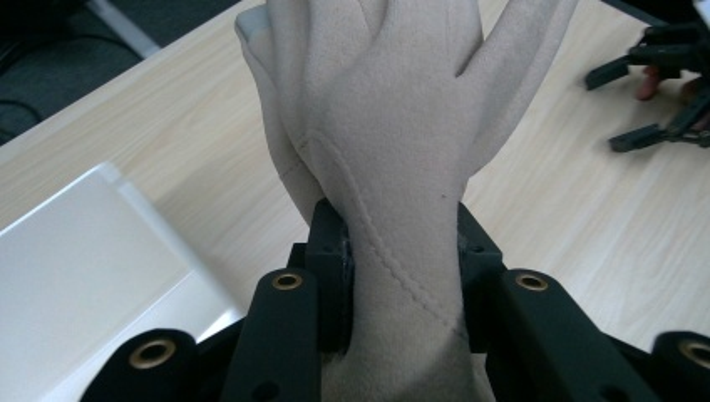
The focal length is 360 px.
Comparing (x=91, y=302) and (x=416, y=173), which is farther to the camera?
(x=91, y=302)

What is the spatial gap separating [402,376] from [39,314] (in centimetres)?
25.2

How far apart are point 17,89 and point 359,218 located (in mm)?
1758

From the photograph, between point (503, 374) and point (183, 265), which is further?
point (183, 265)

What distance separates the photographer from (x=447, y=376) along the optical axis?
0.073 meters

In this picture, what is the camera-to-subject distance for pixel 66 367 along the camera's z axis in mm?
266

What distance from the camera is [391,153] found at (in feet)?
0.287

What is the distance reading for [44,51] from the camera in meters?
1.368

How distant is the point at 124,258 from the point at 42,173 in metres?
0.197

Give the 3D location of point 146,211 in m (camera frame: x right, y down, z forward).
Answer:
(-0.120, 0.006, 0.208)

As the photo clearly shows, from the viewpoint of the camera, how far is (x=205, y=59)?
41.5cm

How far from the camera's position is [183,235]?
1.062ft

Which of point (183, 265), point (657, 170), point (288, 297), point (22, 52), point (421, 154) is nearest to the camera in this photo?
point (288, 297)

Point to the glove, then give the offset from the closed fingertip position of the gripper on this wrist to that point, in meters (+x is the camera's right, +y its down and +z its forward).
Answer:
(394, 126), offset (0.000, -0.026, -0.025)

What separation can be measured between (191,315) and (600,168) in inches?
15.83

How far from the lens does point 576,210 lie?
33.9 cm

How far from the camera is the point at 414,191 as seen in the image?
8.5cm

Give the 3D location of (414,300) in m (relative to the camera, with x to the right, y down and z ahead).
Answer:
(0.013, 0.021, 0.077)
